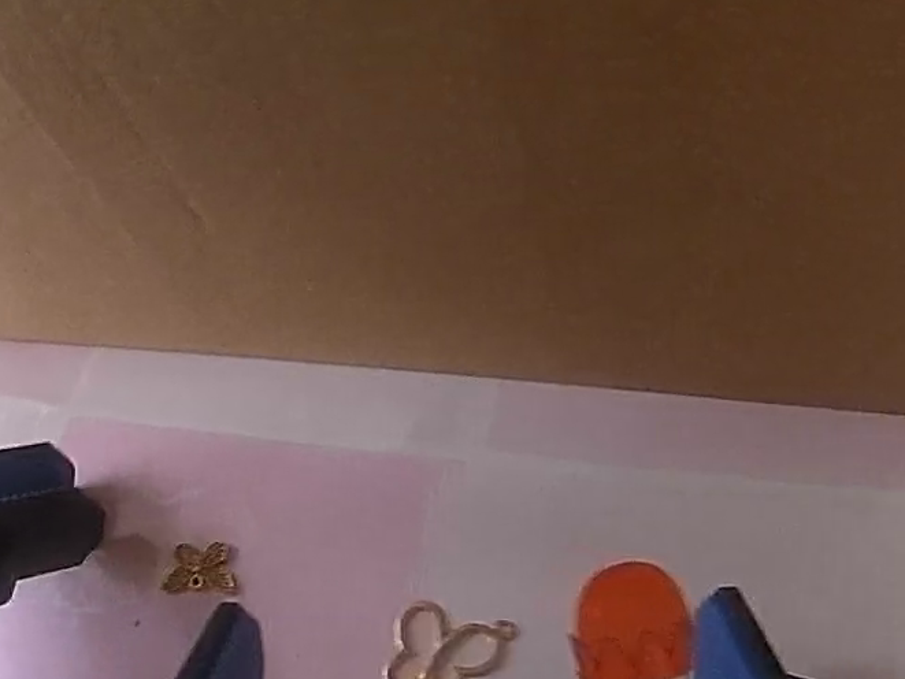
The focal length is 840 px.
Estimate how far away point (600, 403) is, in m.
0.153
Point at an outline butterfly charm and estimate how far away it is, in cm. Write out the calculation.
Position in the image: (451, 657)
Endpoints: (395, 642), (497, 669)
Span in the image = sqrt((497 - 395)^2 + (669 - 642)^2) = 106 px
True span: about 1.8 cm
Distance from the camera = focal length * true span / span in the image = 840 * 1.8 / 106 = 14.3 cm
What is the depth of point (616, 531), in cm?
14.1
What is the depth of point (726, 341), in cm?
13.2
